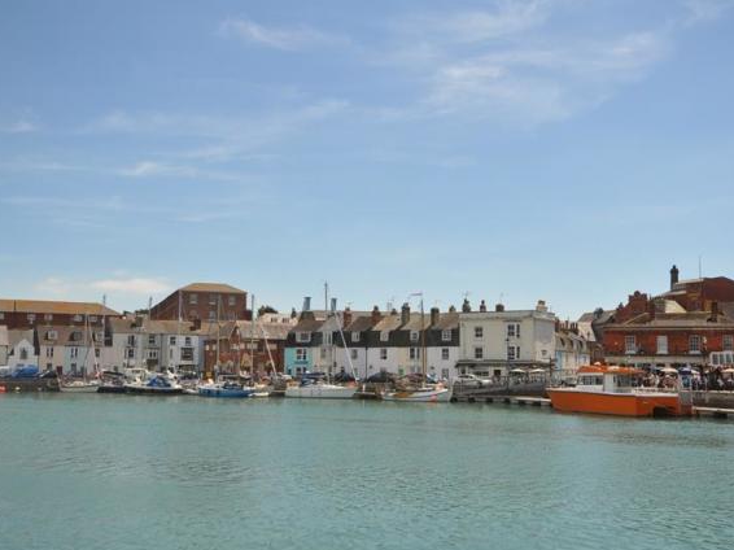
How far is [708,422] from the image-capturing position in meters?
56.7

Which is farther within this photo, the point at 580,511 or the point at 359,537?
the point at 580,511

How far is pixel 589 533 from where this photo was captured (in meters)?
21.2

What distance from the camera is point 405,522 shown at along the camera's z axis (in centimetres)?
2217

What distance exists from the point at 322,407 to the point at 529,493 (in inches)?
1783

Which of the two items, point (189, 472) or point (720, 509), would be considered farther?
point (189, 472)

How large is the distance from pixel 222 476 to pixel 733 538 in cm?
1678

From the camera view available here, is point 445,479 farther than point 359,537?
Yes

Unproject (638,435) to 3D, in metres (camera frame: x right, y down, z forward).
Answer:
(15.37, 9.08, 47.50)

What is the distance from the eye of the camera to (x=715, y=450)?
3964 centimetres

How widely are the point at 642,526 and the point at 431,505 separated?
595 cm

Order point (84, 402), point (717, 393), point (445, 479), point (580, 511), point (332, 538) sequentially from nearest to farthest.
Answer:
1. point (332, 538)
2. point (580, 511)
3. point (445, 479)
4. point (717, 393)
5. point (84, 402)

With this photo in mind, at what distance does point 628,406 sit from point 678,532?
41518mm

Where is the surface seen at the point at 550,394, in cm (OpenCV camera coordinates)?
(1497, 981, 6839)

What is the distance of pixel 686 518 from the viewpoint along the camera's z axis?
23.4m

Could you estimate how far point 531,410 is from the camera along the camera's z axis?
69248 mm

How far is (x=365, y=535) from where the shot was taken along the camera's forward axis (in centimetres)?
2059

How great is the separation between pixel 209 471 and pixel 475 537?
13.5 meters

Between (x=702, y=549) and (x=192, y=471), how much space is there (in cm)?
1826

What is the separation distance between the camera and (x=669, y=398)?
6119 cm

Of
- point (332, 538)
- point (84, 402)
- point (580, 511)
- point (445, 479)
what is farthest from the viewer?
point (84, 402)

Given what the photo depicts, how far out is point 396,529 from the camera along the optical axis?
21.2 meters

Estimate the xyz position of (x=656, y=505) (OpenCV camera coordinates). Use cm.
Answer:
(878, 698, 2539)
